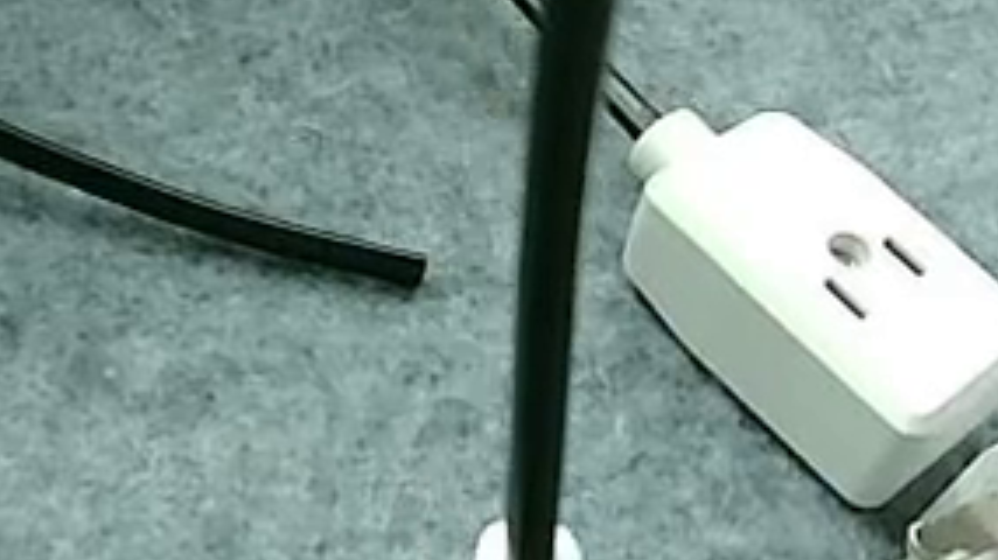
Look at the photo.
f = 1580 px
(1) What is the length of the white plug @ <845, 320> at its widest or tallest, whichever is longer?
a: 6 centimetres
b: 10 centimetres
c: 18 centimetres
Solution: a: 6 centimetres
